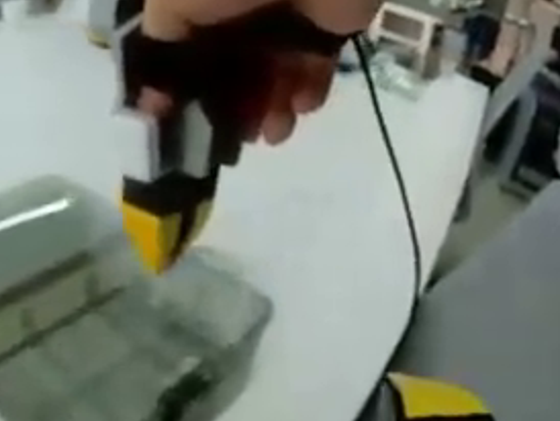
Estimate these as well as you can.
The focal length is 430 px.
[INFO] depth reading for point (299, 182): 506 millimeters.
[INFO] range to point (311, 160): 562 millimeters.
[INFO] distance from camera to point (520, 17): 3734 millimeters.
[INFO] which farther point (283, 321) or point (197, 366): Point (283, 321).
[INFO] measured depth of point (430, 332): 337 millimeters.
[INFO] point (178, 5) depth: 149 millimeters.
